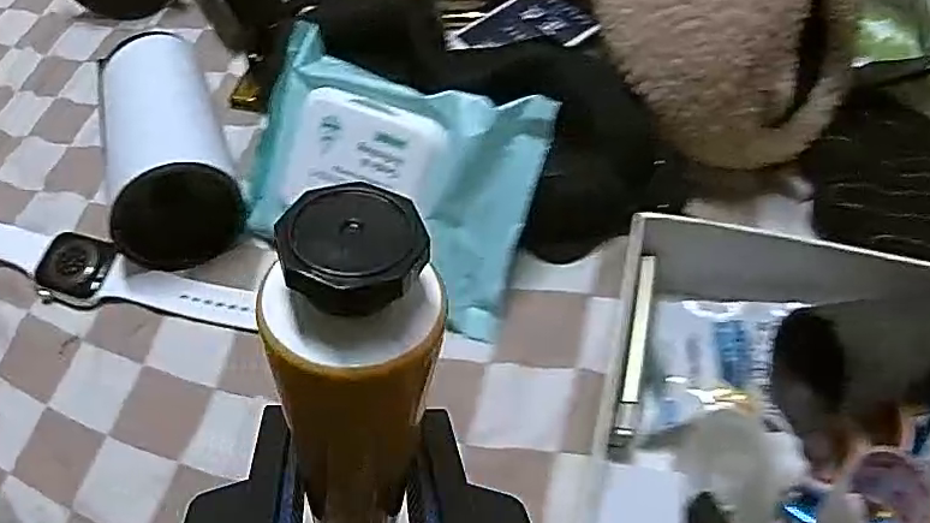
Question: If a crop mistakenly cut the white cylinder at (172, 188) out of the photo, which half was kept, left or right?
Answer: right

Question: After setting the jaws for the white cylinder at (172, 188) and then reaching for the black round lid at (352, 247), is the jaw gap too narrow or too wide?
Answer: too wide

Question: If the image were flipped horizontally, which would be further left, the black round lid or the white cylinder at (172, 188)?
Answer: the black round lid

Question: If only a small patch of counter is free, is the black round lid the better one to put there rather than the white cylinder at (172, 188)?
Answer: yes

